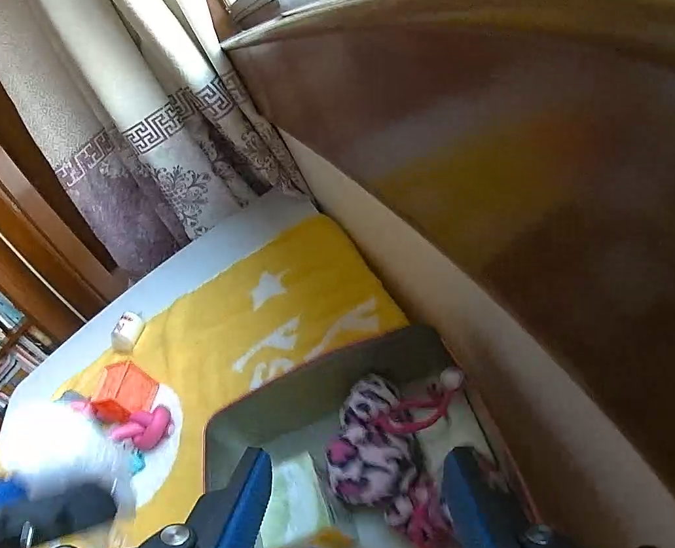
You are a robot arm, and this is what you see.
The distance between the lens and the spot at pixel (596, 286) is 3.2 inches.
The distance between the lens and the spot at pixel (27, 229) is 51.0 inches.
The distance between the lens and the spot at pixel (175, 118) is 20.8 inches.
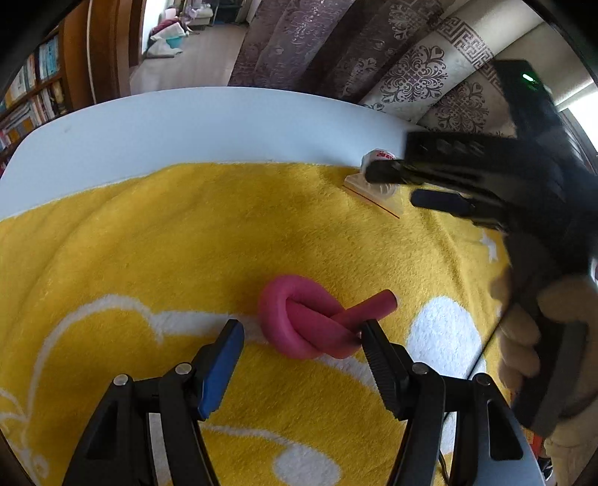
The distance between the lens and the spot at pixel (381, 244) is 7.2 inches.
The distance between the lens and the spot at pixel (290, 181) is 6.9 inches.
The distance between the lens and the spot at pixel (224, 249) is 5.4 inches.
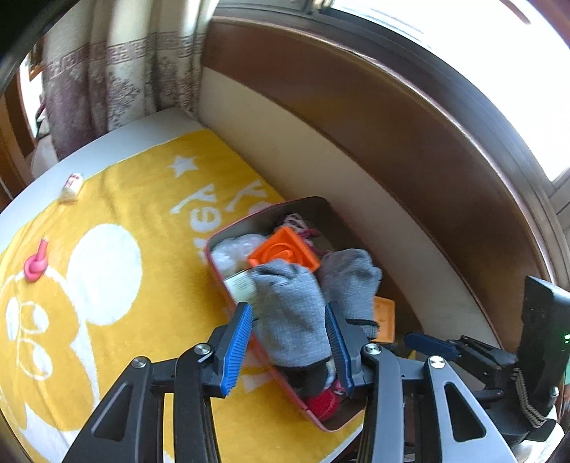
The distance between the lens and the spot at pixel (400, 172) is 7.9 inches.
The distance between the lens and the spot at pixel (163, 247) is 10.2 inches.
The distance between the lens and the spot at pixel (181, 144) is 14.3 inches.
